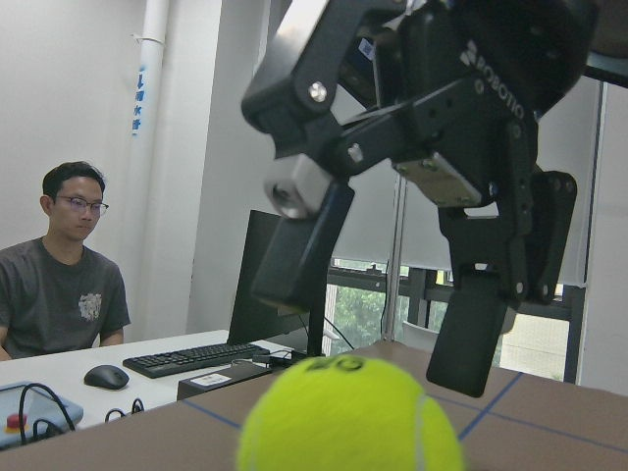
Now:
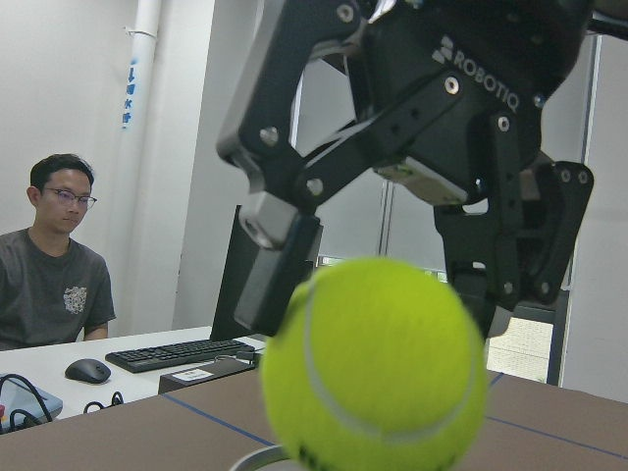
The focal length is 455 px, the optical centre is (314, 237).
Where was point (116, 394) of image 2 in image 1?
[136, 401]
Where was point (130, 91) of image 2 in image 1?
[139, 98]
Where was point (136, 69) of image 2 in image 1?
[145, 75]
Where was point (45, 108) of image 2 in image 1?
[56, 117]
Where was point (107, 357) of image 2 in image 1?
[124, 363]
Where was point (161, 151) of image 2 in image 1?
[171, 157]
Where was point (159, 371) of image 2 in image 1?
[177, 376]
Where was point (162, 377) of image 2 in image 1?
[180, 382]
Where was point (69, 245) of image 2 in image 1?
[83, 253]
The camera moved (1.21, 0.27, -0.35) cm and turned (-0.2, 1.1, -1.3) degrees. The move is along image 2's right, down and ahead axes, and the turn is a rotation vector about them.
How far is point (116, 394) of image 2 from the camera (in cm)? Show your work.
In image 1: (136, 401)
Lens distortion: small
Corrected for the turn = (136, 401) rotated by (0.2, -1.1, 1.3) degrees = (122, 396)
Disparity in x = 122 - 116 = 6 px, too small to triangulate
Estimated depth ≈ 78.9 cm
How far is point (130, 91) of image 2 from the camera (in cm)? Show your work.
In image 1: (139, 98)
Lens distortion: small
Corrected for the turn = (139, 98) rotated by (0.2, -1.1, 1.3) degrees = (132, 91)
Disparity in x = 132 - 130 = 2 px, too small to triangulate
Estimated depth ≈ 238.7 cm
